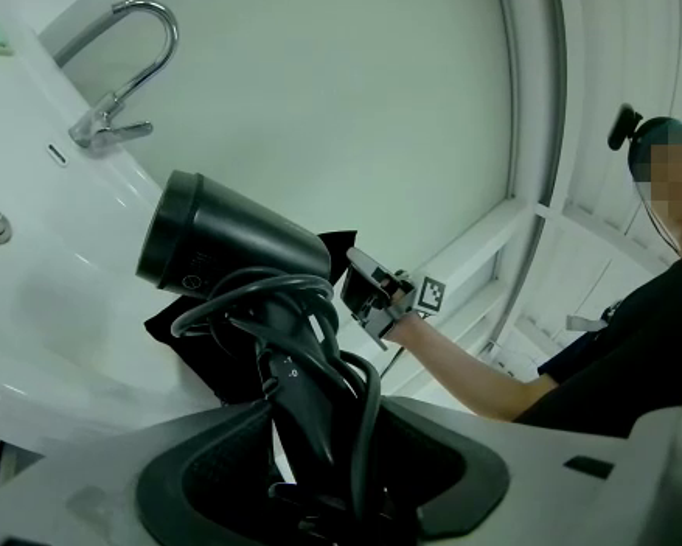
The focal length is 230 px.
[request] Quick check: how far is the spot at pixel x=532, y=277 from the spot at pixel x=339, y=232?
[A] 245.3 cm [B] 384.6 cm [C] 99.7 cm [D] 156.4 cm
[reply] [A]
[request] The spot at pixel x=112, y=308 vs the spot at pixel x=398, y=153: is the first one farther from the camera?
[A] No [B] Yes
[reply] [A]
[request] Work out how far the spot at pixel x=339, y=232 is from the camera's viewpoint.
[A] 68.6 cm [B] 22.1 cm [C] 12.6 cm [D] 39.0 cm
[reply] [D]
